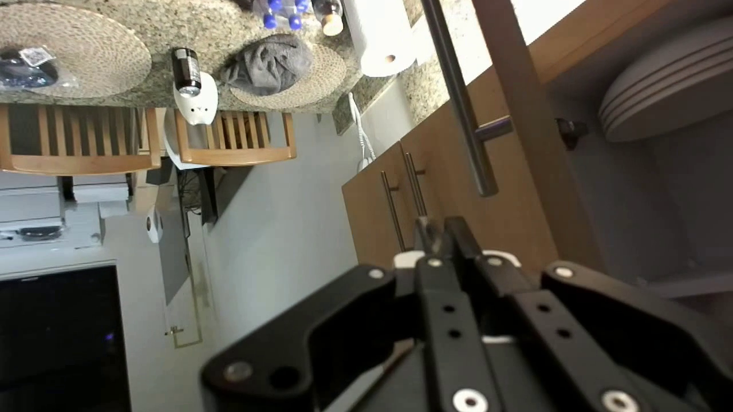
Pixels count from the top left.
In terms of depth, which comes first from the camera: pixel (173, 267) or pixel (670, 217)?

Pixel (670, 217)

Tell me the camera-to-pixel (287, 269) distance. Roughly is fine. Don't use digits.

Two hundred forty-one centimetres

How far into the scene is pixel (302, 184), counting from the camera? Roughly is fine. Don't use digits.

Two hundred ten centimetres

